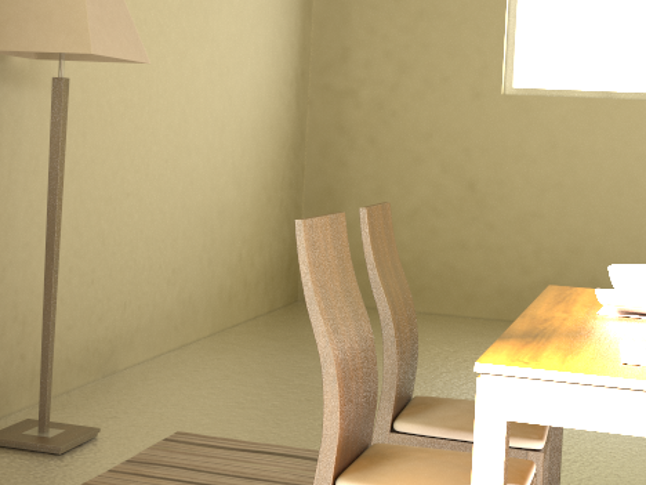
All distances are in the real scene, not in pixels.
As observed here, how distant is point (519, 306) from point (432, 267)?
643mm

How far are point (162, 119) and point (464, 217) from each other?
2866 mm

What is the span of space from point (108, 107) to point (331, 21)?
3273 millimetres

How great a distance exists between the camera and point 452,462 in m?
2.78

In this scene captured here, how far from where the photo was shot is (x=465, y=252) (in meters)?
8.42

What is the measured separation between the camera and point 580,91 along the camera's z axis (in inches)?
324

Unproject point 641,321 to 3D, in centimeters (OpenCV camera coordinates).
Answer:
(77, 19, 301)

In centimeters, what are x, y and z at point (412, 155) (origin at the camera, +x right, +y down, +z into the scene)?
(62, -60, 847)

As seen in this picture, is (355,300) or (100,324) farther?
(100,324)

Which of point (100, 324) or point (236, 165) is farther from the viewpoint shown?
point (236, 165)

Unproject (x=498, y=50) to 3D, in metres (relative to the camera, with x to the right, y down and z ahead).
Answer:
(1.19, -1.30, 8.26)

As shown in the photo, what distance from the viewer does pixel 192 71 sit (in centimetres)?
655

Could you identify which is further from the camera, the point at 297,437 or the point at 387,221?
the point at 297,437

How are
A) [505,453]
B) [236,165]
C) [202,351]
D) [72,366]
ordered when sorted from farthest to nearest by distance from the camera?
[236,165], [202,351], [72,366], [505,453]

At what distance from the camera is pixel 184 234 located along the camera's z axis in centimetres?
663

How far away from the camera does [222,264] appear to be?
23.8 ft

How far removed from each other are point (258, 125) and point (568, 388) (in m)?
5.54

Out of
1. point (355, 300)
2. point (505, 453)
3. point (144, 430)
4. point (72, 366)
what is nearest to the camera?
point (505, 453)

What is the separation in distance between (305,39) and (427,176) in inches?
50.2

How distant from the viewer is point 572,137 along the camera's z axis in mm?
8170

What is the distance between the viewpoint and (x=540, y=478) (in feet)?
10.2

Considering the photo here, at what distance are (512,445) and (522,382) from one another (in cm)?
86

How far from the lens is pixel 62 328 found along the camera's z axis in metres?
5.37
